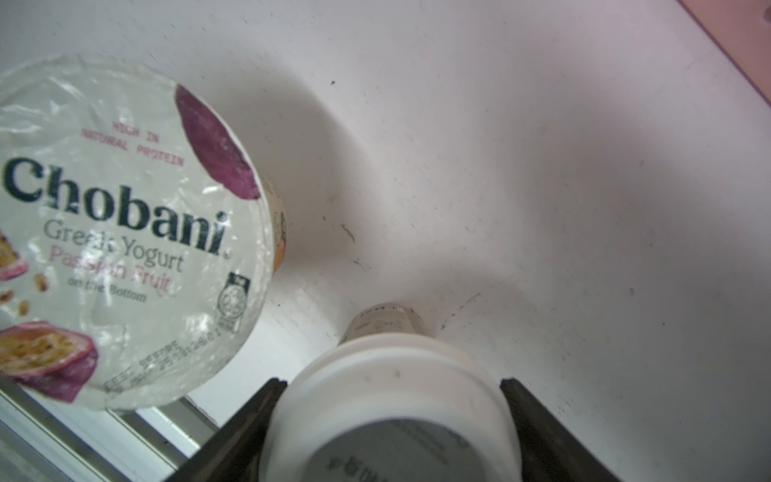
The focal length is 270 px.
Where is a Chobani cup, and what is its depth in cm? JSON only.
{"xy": [125, 234], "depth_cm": 7.9}
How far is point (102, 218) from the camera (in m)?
0.079
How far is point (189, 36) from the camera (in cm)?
12.1
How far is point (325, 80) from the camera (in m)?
0.124
